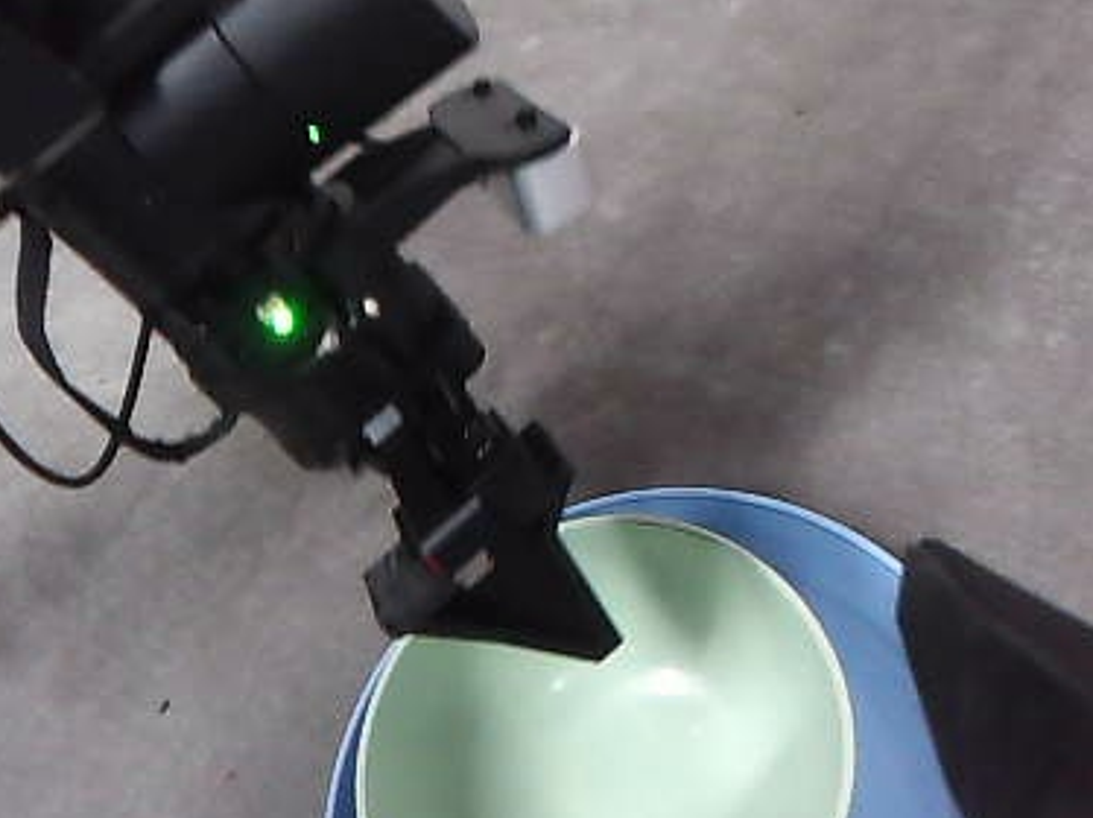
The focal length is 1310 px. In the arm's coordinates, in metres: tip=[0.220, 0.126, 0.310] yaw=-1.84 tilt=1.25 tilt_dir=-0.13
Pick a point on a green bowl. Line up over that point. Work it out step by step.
Green bowl: pixel (632, 813)
Going straight down, the gripper lands: below the image
Gap right in the image ~ -0.048 m
Gap up in the image ~ 0.113 m
Image right, in the arm's axes = (cos(yaw), sin(yaw)) = (cos(-1.84), sin(-1.84)) = (-0.266, -0.964)
Image up, in the arm's axes = (-sin(yaw), cos(yaw)) = (0.964, -0.266)
Move = gap right * image right + gap up * image up = -0.048 * (-0.266, -0.964) + 0.113 * (0.964, -0.266) = (0.122, 0.016) m
Target = tip + move = (0.220, 0.126) + (0.122, 0.016) = (0.342, 0.142) m
Distance to move = sqrt(0.122**2 + 0.016**2) = 0.123 m
Already lined up (within 0.02 m)? 0.123 >= 0.02, so no
